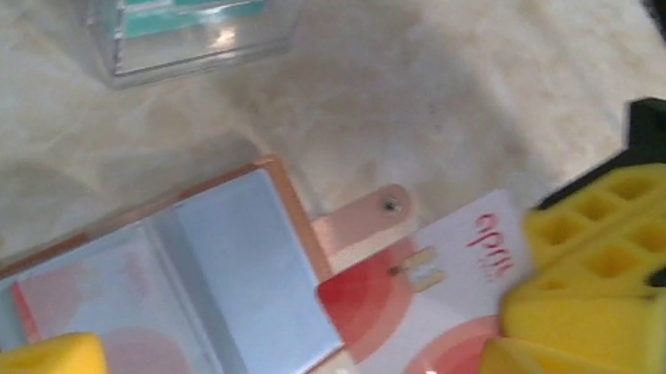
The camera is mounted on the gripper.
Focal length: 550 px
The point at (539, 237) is 142 mm above the table.
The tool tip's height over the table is 159 mm.
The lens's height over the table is 247 mm.
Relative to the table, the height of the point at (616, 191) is 155 mm.
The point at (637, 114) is 149 mm above the table.
